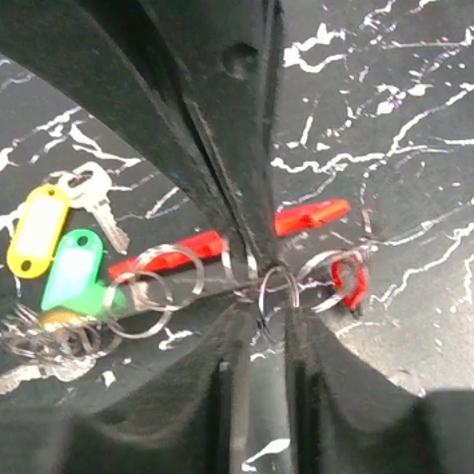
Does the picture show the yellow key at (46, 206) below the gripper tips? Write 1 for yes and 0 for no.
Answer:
0
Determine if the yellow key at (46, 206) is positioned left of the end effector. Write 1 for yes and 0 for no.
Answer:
1
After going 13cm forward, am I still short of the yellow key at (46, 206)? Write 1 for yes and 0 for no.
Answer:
0
